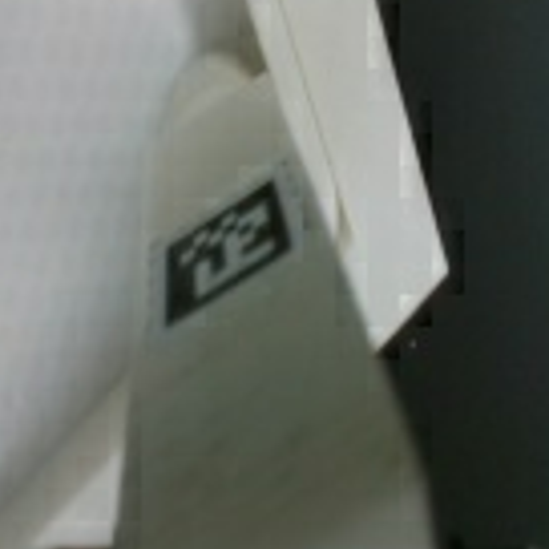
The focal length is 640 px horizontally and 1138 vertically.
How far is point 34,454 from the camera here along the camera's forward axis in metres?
0.197

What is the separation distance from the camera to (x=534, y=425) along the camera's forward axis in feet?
0.755

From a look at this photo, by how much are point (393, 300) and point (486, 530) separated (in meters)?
0.086

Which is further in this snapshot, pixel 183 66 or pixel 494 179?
pixel 494 179

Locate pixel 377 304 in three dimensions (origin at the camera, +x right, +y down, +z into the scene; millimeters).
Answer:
(28, 5, 178)

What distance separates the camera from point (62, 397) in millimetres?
195

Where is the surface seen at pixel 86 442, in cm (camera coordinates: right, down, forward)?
(-5.8, 2.9, 19.6)

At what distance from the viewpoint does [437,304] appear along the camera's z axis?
214 millimetres

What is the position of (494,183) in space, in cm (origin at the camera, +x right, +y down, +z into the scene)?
(7.1, -1.7, 20.9)

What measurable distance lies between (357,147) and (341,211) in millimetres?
11

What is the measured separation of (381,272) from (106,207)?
0.080 m

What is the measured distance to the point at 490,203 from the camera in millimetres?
210

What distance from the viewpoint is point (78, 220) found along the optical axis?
0.186 metres

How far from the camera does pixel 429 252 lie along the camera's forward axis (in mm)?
178

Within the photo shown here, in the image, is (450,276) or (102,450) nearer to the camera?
(102,450)

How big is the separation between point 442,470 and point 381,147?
8.7 cm

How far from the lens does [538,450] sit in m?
0.233

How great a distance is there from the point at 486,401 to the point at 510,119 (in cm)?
5.6

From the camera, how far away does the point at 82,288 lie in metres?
0.190

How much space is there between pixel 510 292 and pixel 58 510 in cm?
15.0

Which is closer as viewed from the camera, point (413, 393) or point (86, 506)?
point (86, 506)
